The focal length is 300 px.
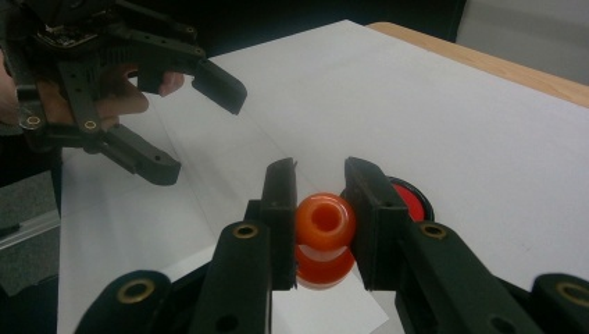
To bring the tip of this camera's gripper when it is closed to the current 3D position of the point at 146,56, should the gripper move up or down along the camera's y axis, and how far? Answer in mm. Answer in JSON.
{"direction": "up", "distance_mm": 81}

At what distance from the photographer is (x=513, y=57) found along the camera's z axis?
1410mm

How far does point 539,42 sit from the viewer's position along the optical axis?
1.308 metres

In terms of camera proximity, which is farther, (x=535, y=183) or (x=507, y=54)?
(x=507, y=54)

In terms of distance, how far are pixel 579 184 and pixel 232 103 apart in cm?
27.9

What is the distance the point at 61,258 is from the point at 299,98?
281mm

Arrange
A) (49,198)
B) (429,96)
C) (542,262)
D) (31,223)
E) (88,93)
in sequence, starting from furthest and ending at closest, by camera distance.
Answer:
(49,198) → (31,223) → (429,96) → (542,262) → (88,93)

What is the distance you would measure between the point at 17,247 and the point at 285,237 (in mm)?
1376

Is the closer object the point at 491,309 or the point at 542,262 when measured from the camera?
the point at 491,309

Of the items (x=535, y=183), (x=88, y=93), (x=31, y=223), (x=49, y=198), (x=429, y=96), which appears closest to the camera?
(x=88, y=93)

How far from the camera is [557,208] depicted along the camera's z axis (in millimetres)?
223

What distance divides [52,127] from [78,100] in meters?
0.018

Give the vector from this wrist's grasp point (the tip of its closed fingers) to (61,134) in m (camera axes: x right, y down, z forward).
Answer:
(-0.123, -0.025, 0.035)

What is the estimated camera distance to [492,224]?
217mm

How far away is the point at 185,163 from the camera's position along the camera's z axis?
0.296 metres

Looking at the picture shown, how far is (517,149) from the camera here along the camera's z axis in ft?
0.904

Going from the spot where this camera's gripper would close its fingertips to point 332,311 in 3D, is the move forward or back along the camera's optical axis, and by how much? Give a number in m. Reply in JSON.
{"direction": "forward", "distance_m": 0.070}

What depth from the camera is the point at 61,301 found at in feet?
0.654

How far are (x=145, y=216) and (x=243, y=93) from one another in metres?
0.134

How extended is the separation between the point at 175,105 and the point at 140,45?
7.78 inches

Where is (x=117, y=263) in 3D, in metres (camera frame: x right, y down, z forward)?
(-0.128, 0.070, 0.218)

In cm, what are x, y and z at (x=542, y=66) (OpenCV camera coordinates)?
(111.5, -45.4, 133.8)

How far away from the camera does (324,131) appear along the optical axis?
319mm

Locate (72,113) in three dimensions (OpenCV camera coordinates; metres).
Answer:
(-0.111, -0.027, 0.151)

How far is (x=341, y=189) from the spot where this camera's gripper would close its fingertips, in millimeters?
147

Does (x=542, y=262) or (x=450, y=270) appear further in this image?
(x=542, y=262)

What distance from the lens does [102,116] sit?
218 mm
